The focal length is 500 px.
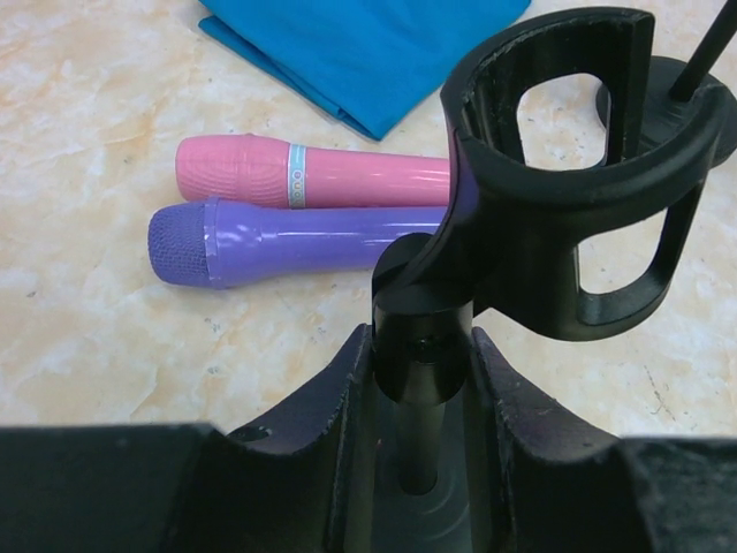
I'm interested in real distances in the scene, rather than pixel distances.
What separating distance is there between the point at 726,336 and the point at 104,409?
344 millimetres

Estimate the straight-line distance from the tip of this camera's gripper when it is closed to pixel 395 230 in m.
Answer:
0.13

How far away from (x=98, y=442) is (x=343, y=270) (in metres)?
0.25

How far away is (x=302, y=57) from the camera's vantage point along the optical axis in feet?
1.19

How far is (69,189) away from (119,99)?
80mm

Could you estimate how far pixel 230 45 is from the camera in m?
0.39

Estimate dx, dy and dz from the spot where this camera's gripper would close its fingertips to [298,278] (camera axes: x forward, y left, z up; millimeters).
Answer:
(144, 56, 18)

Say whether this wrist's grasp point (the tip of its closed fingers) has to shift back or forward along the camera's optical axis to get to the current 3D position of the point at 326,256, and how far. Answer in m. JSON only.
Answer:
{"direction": "forward", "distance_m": 0.120}

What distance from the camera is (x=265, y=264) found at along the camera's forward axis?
0.26 metres

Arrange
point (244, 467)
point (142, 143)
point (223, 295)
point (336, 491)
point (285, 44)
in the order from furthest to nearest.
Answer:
point (285, 44) > point (142, 143) > point (223, 295) > point (336, 491) > point (244, 467)

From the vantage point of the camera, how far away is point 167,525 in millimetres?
31

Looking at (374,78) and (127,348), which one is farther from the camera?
(374,78)

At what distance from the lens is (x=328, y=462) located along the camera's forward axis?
0.06 metres

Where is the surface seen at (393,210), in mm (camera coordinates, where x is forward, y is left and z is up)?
(278, -14, 37)

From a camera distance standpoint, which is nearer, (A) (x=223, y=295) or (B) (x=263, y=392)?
(B) (x=263, y=392)

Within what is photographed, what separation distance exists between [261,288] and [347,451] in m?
0.22

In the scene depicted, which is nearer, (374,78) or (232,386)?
(232,386)

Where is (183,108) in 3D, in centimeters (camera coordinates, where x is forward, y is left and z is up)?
(35.8, 12.7, 11.6)

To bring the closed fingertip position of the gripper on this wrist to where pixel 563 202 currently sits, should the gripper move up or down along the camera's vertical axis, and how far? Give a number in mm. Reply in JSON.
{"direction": "up", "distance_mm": 30}

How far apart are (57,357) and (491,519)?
0.843ft

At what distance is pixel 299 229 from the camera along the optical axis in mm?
264

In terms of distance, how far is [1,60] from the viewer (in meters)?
0.38

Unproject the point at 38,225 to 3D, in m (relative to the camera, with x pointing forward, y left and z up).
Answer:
(0.308, 0.190, 0.030)

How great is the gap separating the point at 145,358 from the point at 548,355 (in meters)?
0.21

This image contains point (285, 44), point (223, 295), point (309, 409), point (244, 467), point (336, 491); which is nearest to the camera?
point (244, 467)

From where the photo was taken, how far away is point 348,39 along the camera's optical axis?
0.37m

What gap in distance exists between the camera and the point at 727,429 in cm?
24.9
